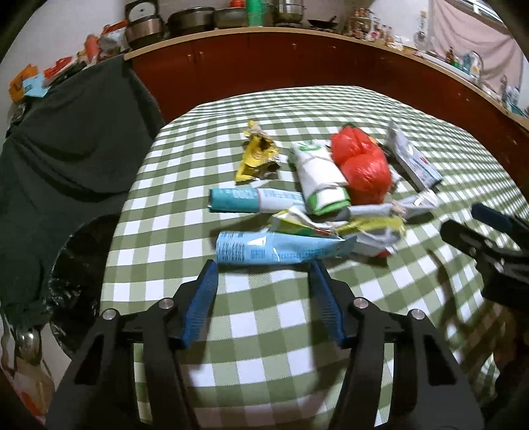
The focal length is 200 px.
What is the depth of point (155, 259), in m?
0.128
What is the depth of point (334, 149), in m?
0.164
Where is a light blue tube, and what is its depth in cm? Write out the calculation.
Pixel: (235, 247)
Edges: (285, 234), (285, 264)
Apparent size = 264 - 234 = 30 px
Actual size ≈ 1.8 cm
Depth = focal length * actual size / apparent size = 200 * 1.8 / 30 = 12.0 cm
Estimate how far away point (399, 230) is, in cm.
11.5
